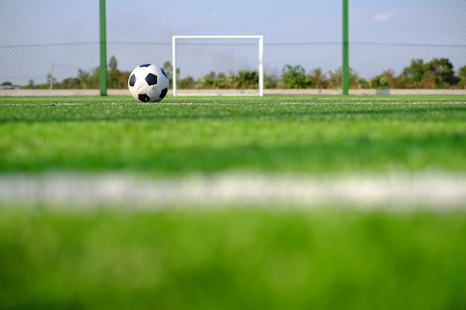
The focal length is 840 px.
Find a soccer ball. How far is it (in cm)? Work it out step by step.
Pixel: (148, 83)
Edges: (129, 77), (167, 89)
Span in the image = √((167 − 129)² + (89 − 77)²) = 40 px
True span ≈ 22.0 cm
Distance from the camera = focal length × true span / span in the image = 840 × 22.0 / 40 = 462.0 cm
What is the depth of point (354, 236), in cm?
274.7
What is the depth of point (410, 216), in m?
2.772
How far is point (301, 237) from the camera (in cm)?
274.3
